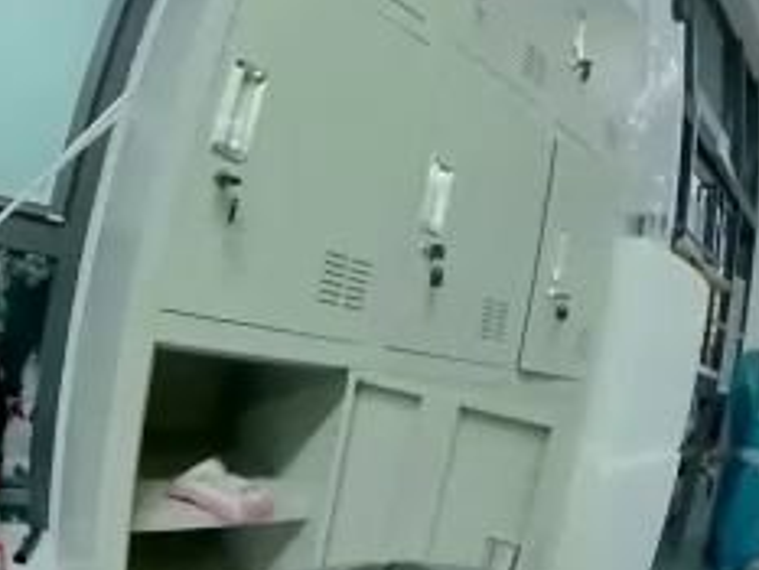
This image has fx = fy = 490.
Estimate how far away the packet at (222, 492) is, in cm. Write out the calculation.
Actual size ≈ 12.9 cm
Edge pixels: (182, 474), (274, 517)
Size in pixels = sqrt((274 - 182)^2 + (517 - 474)^2) = 102 px
Distance = focal length * actual size / size in pixels = 490 * 12.9 / 102 = 62.0 cm
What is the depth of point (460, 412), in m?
0.55
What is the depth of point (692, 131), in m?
3.06
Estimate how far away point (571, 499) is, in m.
1.00
